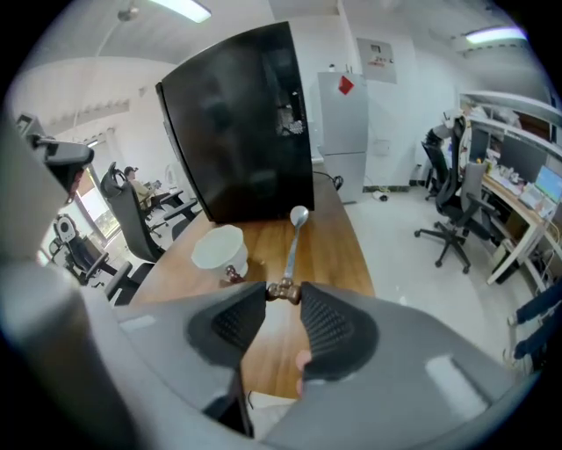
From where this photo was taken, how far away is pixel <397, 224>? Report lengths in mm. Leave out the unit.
1189
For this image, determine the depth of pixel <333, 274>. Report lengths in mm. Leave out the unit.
234
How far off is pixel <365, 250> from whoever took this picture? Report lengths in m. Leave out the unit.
1.054
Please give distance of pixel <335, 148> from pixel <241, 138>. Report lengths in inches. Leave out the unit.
52.1
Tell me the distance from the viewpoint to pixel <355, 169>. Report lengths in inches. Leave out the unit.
54.4
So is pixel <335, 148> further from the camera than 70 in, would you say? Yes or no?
No.
